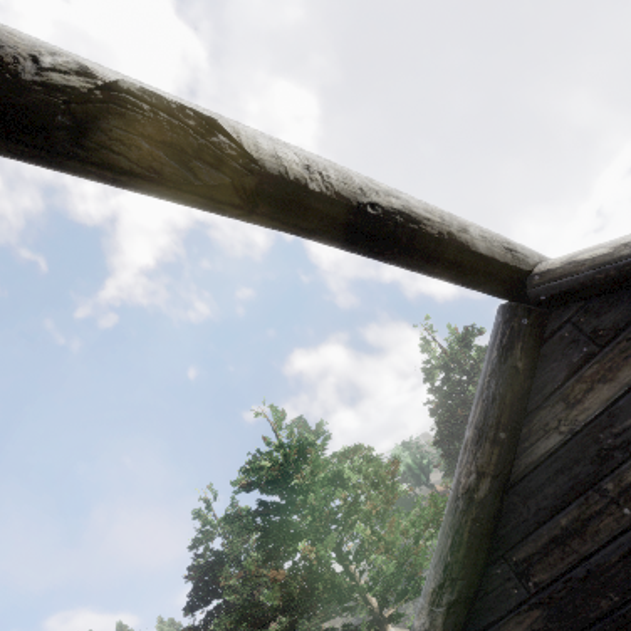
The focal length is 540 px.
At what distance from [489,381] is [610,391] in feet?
2.49

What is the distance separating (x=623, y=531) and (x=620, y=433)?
1.95 feet

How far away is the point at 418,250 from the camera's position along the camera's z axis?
3301 mm

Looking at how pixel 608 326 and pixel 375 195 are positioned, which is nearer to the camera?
pixel 375 195

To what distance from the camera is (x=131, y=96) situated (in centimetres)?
206

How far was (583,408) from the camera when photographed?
3800 millimetres

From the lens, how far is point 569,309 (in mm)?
3985

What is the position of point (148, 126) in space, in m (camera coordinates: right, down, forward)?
(-0.68, -0.76, 2.12)

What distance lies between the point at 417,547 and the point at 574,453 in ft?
25.8

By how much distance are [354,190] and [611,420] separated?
2.33 meters

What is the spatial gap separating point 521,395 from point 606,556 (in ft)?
3.66

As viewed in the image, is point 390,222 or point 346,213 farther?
point 390,222

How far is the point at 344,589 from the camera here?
10448 millimetres

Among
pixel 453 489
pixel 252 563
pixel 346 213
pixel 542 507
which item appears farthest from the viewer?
pixel 252 563

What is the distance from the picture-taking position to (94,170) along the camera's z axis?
2.04 meters

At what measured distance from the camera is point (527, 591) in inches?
150

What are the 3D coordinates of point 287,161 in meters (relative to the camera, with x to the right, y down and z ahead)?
(-0.14, -0.73, 2.54)

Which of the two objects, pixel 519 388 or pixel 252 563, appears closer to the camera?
pixel 519 388

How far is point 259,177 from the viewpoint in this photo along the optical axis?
2423 mm

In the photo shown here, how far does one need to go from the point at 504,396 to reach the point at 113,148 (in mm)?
3182

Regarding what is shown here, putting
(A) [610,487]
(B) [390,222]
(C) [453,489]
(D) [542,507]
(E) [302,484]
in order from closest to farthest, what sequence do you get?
(B) [390,222], (A) [610,487], (D) [542,507], (C) [453,489], (E) [302,484]

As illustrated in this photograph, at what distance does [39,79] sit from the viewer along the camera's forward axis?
1769 millimetres

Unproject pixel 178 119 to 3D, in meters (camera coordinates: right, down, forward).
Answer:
(-0.58, -0.82, 2.20)
